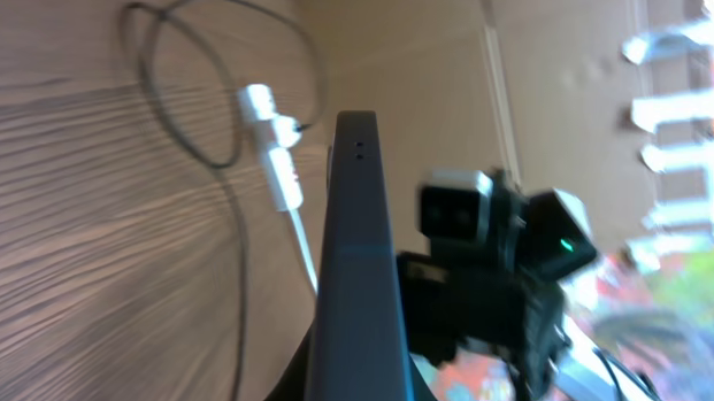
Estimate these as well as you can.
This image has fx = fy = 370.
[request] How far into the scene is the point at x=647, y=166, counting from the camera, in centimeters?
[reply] roughly 86.4 cm
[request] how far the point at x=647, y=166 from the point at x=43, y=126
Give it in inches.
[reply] roughly 42.9 in
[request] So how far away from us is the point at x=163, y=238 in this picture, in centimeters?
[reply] roughly 37.4 cm
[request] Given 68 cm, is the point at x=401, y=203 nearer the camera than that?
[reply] no
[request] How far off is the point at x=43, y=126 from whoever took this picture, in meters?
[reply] roughly 0.282 m
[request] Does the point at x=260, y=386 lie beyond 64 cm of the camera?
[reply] no
